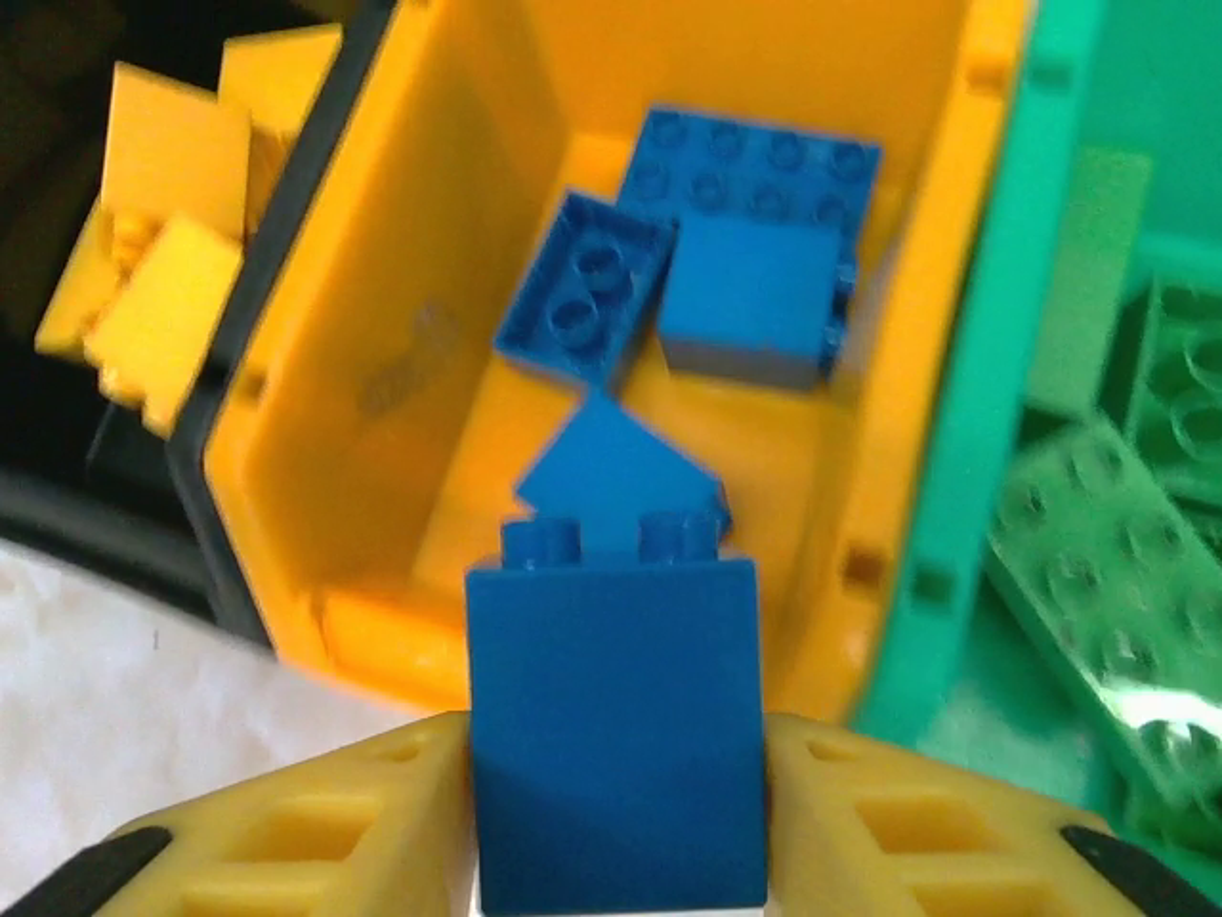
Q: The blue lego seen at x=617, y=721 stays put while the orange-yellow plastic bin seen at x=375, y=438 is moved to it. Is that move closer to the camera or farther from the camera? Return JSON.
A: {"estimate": "closer"}
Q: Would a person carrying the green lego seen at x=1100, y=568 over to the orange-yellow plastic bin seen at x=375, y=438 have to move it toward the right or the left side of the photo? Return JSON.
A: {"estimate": "left"}
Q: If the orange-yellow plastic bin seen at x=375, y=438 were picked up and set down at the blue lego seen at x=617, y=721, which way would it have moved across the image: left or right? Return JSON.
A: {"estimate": "right"}
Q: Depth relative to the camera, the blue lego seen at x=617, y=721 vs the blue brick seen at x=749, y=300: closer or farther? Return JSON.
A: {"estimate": "closer"}
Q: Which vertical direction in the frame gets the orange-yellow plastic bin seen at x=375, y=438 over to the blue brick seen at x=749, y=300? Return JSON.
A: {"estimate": "up"}
